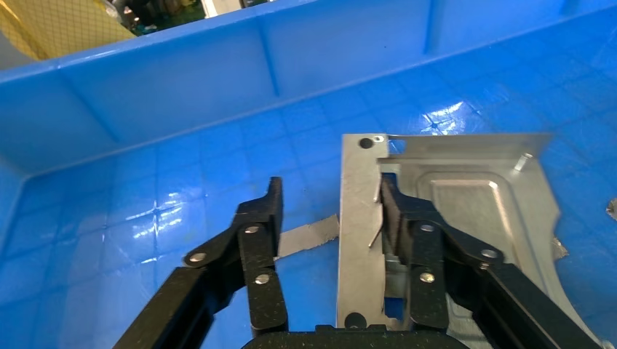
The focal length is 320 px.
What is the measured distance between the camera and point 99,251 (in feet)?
0.744

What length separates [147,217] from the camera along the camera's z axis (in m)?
0.240

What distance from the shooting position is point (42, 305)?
8.15 inches

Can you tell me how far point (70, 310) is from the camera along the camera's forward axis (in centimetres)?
20.2

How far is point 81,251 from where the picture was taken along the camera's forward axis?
0.229 metres

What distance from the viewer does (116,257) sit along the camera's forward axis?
0.222 metres

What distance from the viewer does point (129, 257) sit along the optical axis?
220mm

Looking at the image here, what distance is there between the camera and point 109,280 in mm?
212

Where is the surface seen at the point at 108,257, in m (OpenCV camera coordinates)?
(-0.143, 0.056, 0.223)

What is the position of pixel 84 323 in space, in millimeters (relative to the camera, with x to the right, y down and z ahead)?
(-141, 91, 196)

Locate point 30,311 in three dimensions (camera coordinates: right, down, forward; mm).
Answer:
(-182, 87, 206)

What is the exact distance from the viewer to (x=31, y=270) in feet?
0.735
